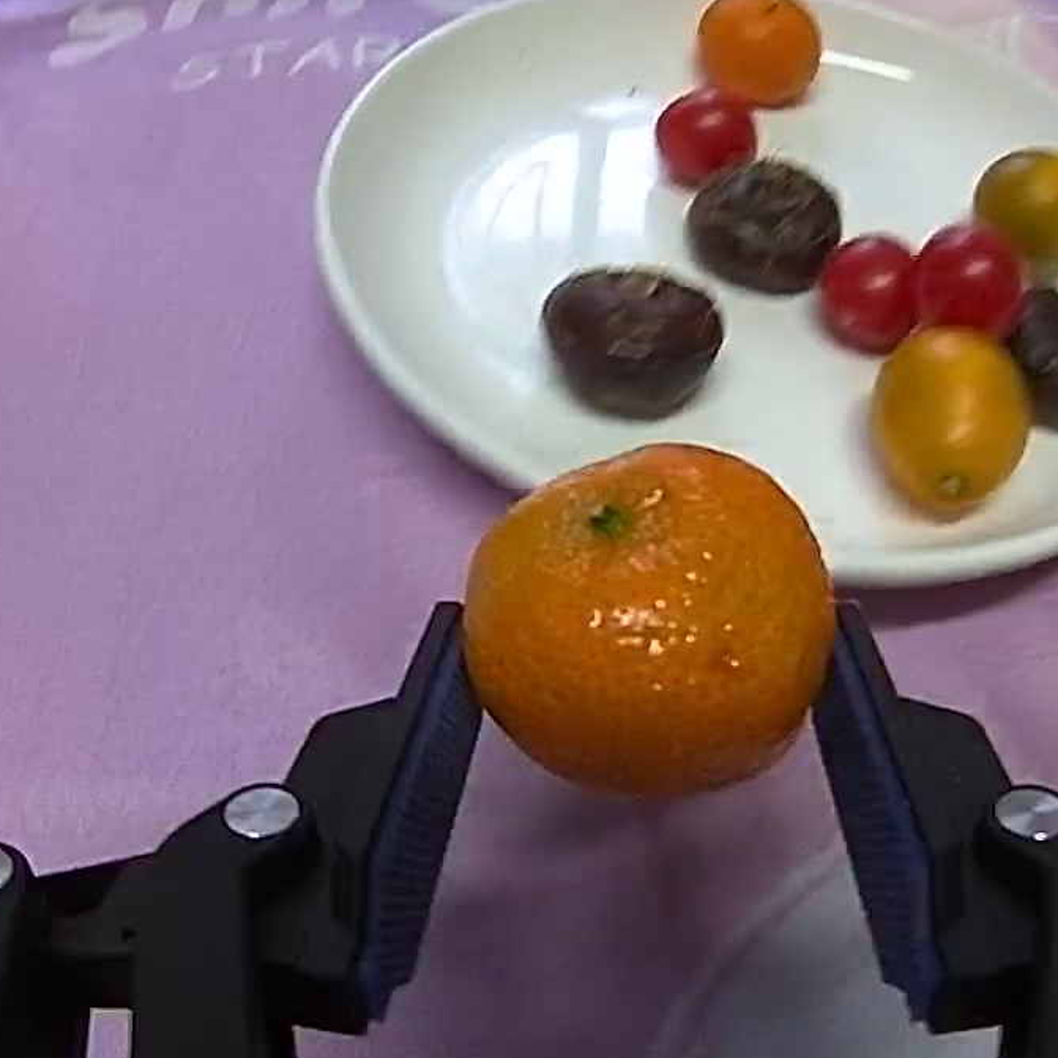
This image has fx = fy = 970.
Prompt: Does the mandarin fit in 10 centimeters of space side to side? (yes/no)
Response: yes

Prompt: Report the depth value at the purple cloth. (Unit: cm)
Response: 22.5

